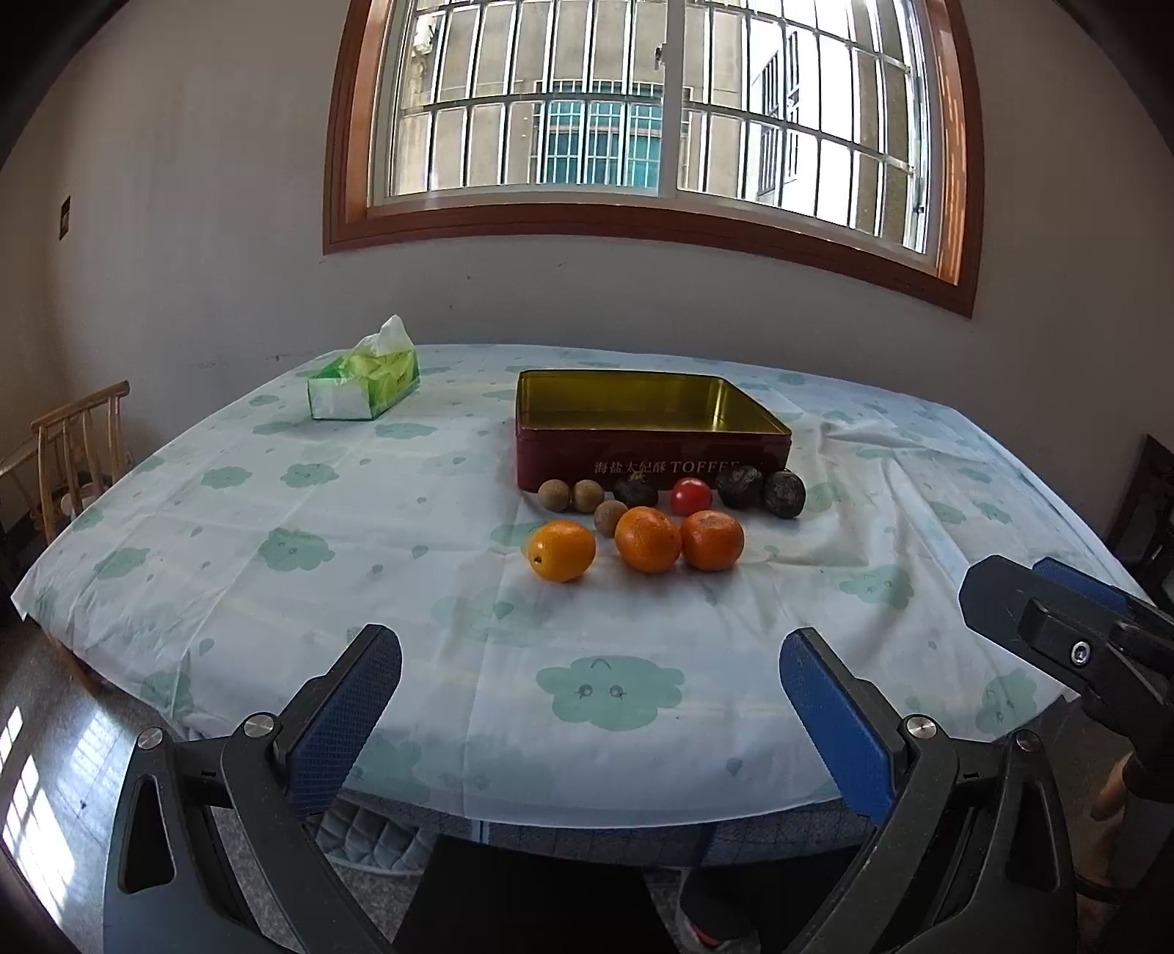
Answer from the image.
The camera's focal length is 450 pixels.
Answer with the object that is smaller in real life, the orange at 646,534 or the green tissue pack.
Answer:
the orange
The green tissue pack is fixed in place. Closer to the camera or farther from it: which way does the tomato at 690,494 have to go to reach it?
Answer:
farther
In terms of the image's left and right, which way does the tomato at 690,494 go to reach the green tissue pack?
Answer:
left
